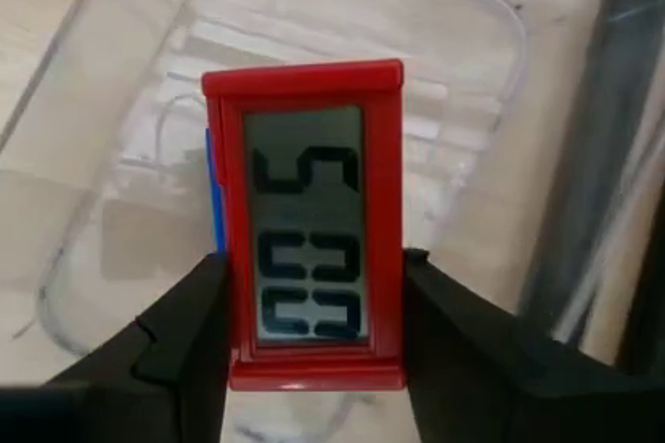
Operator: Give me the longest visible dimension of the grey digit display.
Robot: 43 millimetres, roughly.
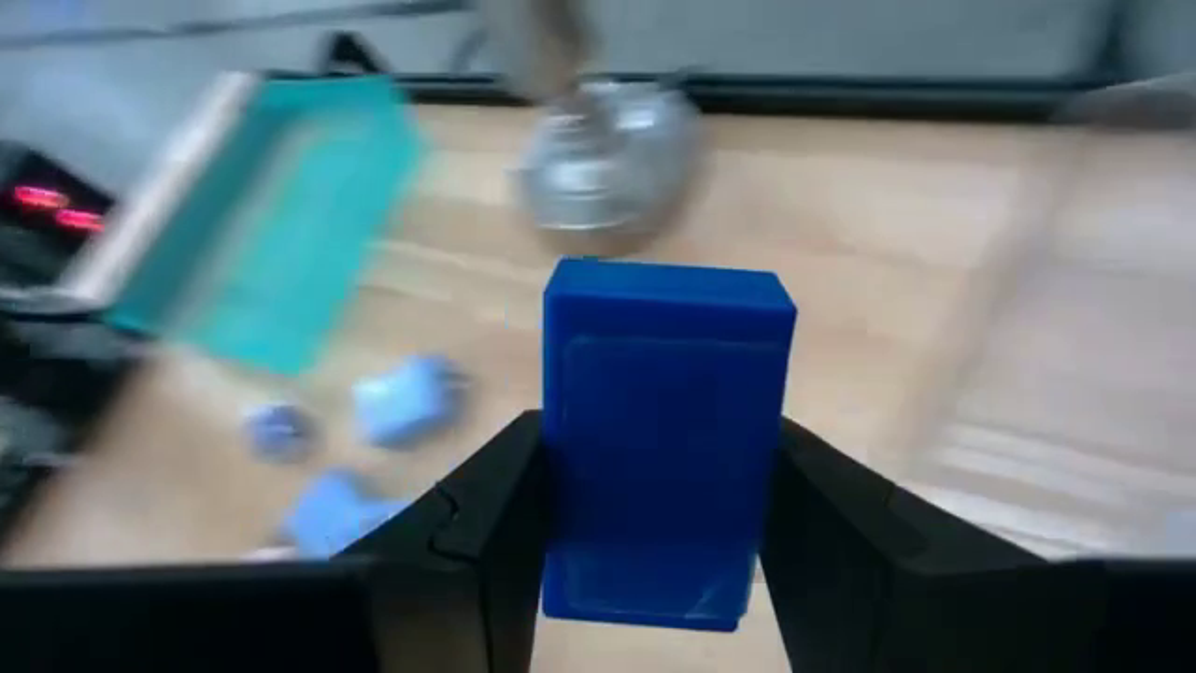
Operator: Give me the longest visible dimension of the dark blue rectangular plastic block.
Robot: 58 millimetres, roughly.
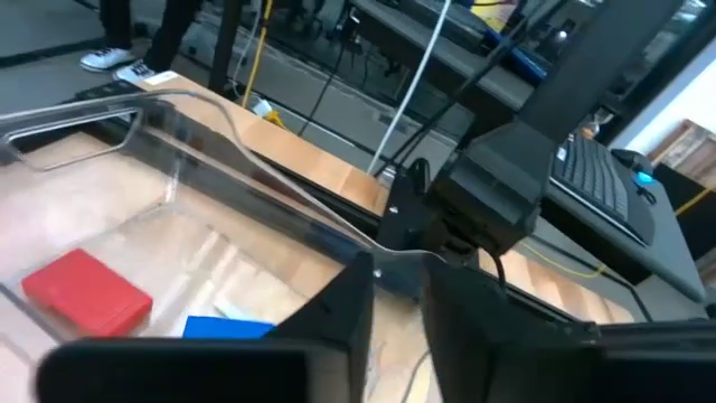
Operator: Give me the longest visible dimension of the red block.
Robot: 68 millimetres, roughly.
